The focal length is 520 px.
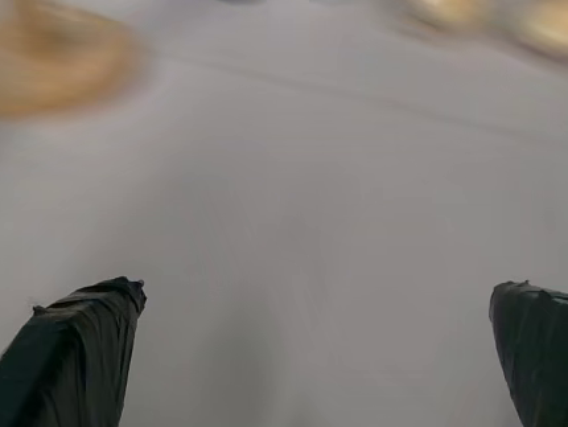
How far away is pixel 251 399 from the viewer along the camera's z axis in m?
0.177

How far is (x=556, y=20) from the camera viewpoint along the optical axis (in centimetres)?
39.9

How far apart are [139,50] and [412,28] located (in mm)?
222

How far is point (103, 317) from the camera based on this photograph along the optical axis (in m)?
0.081

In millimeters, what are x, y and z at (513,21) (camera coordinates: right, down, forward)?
(174, -146, 414)

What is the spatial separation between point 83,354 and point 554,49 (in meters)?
0.427

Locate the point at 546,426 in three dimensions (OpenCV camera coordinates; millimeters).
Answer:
(41, 33, 81)

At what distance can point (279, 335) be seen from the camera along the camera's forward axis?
199 millimetres

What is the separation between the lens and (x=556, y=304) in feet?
0.273

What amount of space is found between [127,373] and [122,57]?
289mm

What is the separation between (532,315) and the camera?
88 mm

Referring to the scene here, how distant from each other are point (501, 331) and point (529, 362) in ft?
0.039

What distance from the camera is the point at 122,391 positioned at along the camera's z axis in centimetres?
8.9

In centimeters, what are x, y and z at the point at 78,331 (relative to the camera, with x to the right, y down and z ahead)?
(-2.9, 1.6, 7.0)

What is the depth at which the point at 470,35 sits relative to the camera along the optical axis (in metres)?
0.426

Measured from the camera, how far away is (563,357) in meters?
0.078
